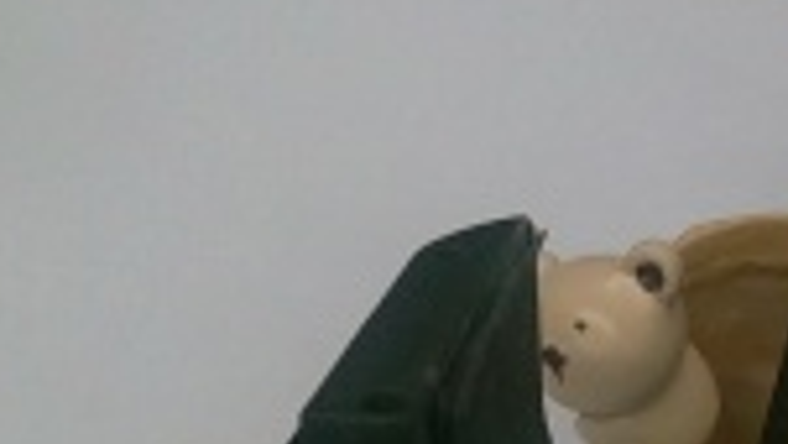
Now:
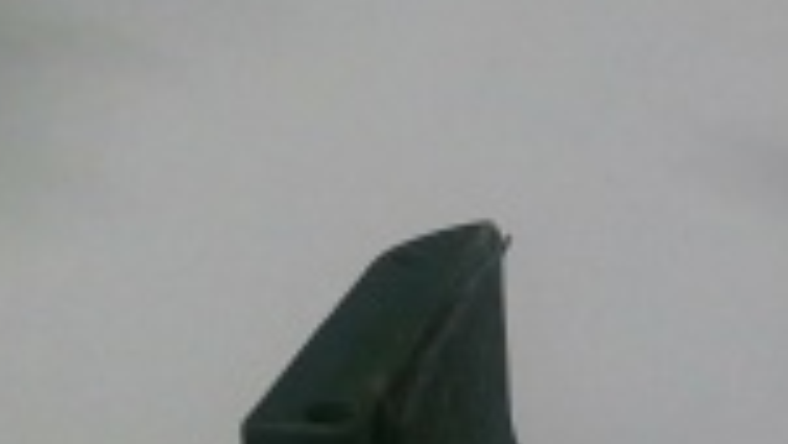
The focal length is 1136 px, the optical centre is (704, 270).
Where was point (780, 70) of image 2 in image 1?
hidden
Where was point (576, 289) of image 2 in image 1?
out of view
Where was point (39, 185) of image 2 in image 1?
out of view
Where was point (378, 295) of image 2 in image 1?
on the gripper
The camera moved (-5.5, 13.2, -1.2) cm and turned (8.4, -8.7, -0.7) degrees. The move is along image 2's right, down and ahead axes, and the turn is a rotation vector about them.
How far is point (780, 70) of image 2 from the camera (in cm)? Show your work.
Same point in image 1: hidden, so can't triangulate
Depth by eye ≈ 29.1 cm
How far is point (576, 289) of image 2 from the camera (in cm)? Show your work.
Same point in image 1: out of view, so can't triangulate
Depth by eye ≈ 23.9 cm
